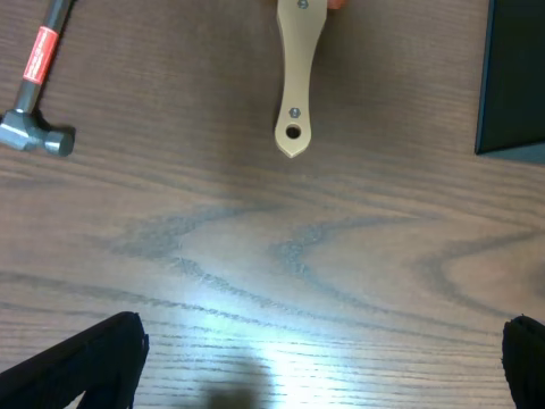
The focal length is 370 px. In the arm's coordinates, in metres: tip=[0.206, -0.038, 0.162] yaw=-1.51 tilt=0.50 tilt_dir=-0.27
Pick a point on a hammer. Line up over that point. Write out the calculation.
Hammer: at (18, 131)
Spot straight below the gripper: (282, 255)
Offset right in the picture ≈ -0.164 m
Offset up in the picture ≈ 0.080 m
Picture right, in the arm's axes = (cos(yaw), sin(yaw)) = (cos(-1.51), sin(-1.51)) = (0.061, -0.998)
Picture up, in the arm's axes = (-sin(yaw), cos(yaw)) = (0.998, 0.061)
Move = offset right × picture right + offset up × picture up = -0.164 × (0.061, -0.998) + 0.080 × (0.998, 0.061) = (0.070, 0.169) m
Target = tip + move = (0.206, -0.038) + (0.070, 0.169) = (0.276, 0.131) m
Length of the move = √(0.070² + 0.169²) = 0.183 m
Lined up to begin with (within 0.02 m)? 0.183 ≥ 0.02, so no
